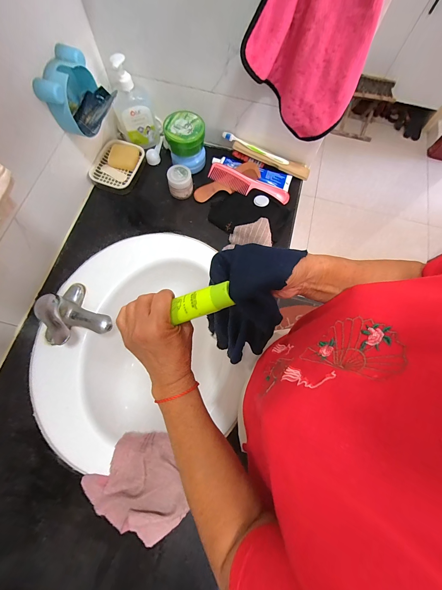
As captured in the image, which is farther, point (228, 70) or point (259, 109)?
point (259, 109)

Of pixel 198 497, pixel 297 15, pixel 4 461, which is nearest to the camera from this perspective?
pixel 198 497

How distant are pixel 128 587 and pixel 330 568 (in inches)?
17.23

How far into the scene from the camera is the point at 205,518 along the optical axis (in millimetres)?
265

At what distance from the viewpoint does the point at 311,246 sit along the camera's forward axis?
63.07 inches

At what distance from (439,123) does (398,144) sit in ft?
0.752

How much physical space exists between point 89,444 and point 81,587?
0.206 m

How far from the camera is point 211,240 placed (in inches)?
23.79

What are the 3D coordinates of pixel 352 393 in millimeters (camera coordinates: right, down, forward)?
(102, 77, 196)

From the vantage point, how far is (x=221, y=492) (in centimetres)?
27.0

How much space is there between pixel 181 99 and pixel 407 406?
2.424 feet

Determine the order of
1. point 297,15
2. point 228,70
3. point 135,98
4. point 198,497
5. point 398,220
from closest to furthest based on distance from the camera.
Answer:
point 198,497, point 297,15, point 228,70, point 135,98, point 398,220

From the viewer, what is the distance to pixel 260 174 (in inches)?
25.05

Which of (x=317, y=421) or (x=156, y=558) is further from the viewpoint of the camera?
(x=156, y=558)

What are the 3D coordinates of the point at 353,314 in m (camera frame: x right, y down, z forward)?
(0.134, 0.020, 0.255)

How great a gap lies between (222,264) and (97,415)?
0.398 metres

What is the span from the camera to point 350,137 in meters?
1.808

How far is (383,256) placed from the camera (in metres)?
1.560

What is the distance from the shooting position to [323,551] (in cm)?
16.9

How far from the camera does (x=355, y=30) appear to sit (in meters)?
0.387

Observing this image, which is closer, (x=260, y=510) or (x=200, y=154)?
(x=260, y=510)

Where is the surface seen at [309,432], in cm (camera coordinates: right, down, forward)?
(7.3, 11.4, 20.8)

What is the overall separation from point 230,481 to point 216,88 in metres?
0.728
